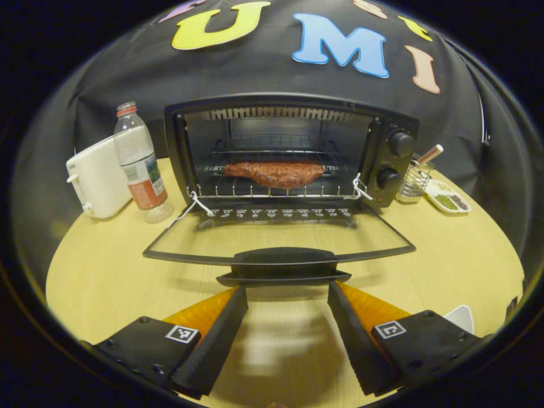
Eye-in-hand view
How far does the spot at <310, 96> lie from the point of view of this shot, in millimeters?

172

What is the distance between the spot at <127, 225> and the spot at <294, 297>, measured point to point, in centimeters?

32.8

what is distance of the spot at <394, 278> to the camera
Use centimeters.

17.7

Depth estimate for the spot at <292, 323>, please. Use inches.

5.6

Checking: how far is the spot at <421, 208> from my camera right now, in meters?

0.298

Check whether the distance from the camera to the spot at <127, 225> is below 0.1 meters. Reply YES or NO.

NO.

